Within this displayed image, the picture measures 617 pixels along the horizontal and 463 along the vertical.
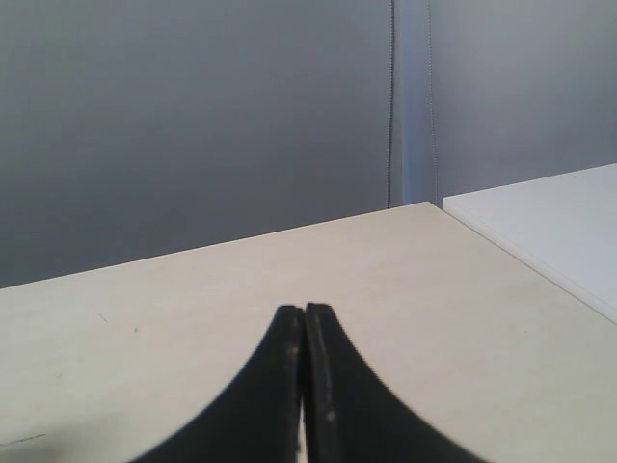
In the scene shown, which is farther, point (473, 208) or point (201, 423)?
point (473, 208)

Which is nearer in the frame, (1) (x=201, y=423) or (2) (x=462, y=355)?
(1) (x=201, y=423)

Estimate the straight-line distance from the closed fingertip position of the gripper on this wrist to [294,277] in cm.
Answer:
46.6

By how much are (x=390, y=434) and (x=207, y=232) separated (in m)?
0.907

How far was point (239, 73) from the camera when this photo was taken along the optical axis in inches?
32.74

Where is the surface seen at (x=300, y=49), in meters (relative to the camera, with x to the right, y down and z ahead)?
(-0.013, -0.281, 0.829)

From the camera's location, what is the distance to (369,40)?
0.840 m

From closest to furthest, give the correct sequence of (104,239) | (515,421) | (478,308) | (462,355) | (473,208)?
(515,421)
(462,355)
(478,308)
(473,208)
(104,239)

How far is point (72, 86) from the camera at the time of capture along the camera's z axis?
31.74 inches

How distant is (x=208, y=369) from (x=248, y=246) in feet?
0.814

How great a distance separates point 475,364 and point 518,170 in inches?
23.82

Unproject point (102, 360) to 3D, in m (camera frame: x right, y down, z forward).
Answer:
(-0.204, 0.148, 0.478)

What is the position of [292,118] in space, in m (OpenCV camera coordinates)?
(-0.028, -0.172, 0.875)

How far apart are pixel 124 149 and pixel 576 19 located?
31.78 inches

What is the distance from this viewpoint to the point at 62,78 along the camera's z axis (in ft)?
2.622

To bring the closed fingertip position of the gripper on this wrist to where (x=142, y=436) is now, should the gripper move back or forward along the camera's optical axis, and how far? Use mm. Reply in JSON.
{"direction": "forward", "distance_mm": 263}

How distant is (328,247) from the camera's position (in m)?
0.647

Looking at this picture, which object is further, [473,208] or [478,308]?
[473,208]

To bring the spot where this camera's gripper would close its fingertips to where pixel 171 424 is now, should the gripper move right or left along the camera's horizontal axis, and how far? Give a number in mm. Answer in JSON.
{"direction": "left", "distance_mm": 111}

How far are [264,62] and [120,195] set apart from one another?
0.362m

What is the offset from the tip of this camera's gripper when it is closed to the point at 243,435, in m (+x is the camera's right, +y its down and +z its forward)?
(-0.008, -0.002, -0.056)

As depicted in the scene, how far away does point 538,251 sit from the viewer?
56.8 centimetres

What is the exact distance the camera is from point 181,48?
31.65 inches

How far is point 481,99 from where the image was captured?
863 mm

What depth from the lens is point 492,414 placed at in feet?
1.196

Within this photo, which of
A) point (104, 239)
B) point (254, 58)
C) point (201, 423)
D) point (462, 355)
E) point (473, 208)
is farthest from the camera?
point (104, 239)

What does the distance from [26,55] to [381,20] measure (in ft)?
1.940
